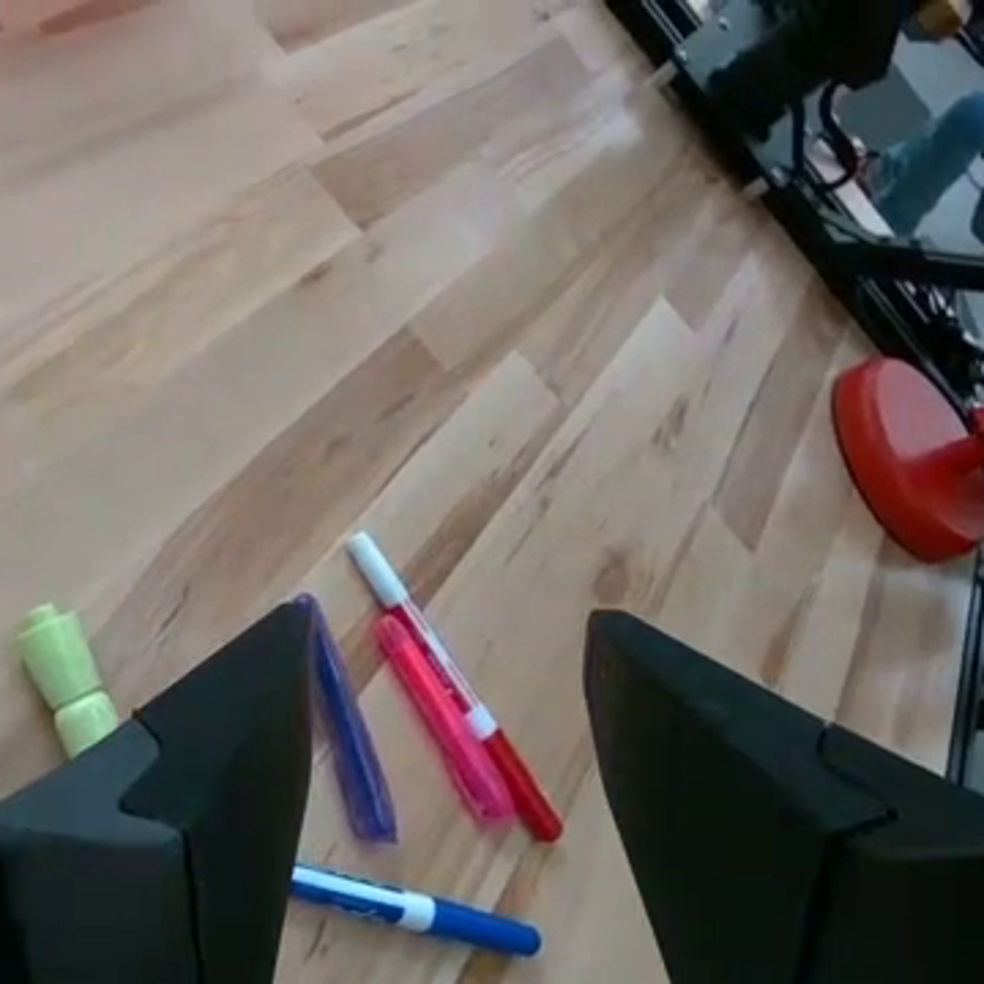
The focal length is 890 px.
If the green marker located at (56, 646) were knocked straight sideways toward the farther of the photo's left and right edges, which edge would it head for, left or right?
(A) left (B) right
(B) right
After img = np.fliplr(img), which side of the green marker located at (56, 646) is the purple pen located at (353, 747) on, right or left?
(A) right (B) left
(B) left
